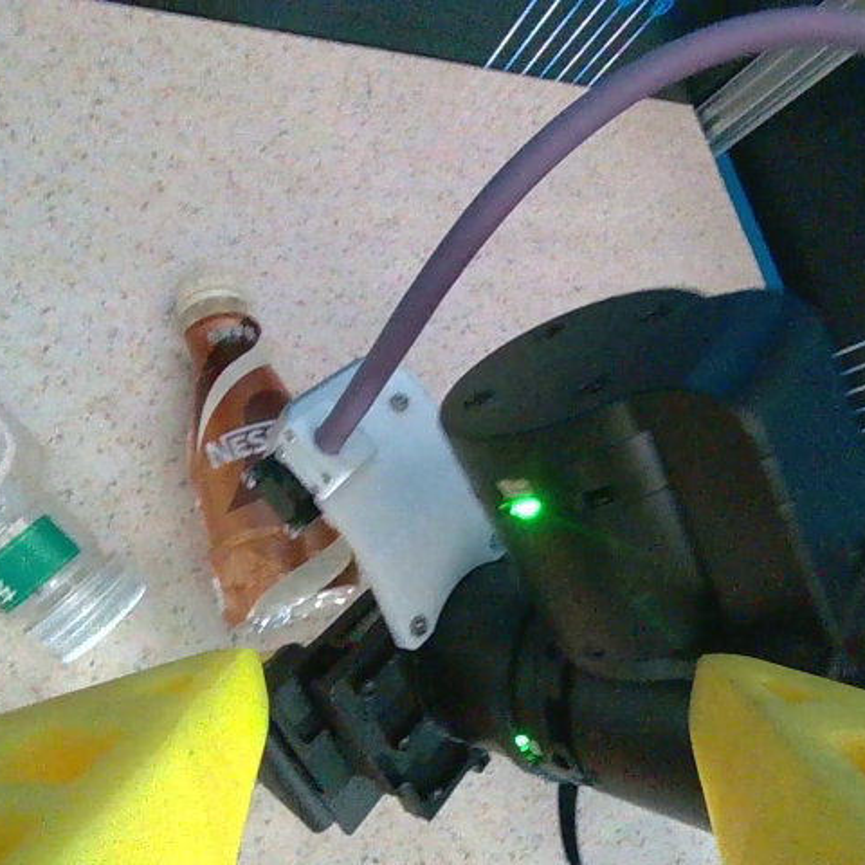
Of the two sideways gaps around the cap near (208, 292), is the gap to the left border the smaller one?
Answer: yes
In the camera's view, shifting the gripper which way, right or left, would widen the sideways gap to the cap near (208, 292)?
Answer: right
